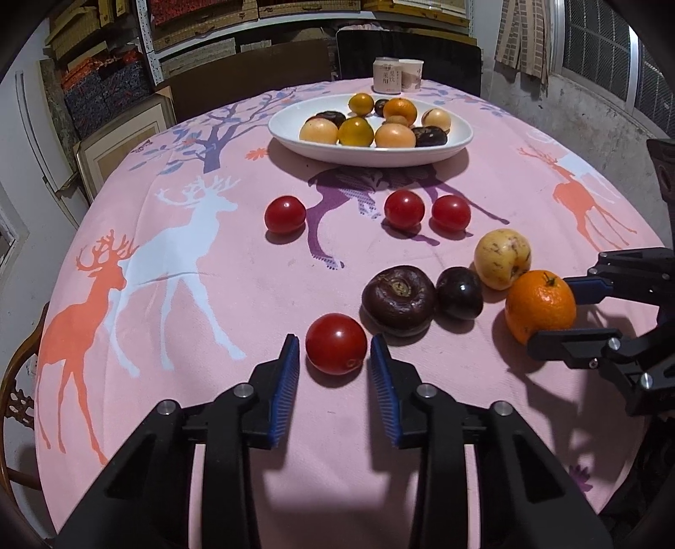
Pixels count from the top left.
- What is the depth value of the red tomato?
- It's roughly 11.3 cm from the lens.
- The red tomato: how wide?
- roughly 2.9 cm
- Give the depth of the white oval plate relative to the camera.
- It's roughly 22.0 cm from the lens.
